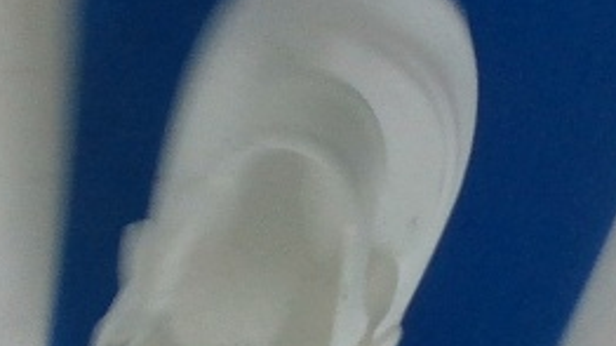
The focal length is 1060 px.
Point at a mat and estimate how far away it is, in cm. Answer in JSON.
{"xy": [581, 158], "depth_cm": 17.2}
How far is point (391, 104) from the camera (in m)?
0.17
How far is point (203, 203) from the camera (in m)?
0.18
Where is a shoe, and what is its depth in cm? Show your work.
Position in the image: (285, 281)
Edge pixels: (146, 218), (406, 309)
Size in the image = √((406 - 146)² + (309 - 218)²) = 275 px
True size ≈ 5.0 cm
Depth = focal length × true size / size in the image = 1060 × 5.0 / 275 = 19.3 cm
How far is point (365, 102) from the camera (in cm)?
17.3
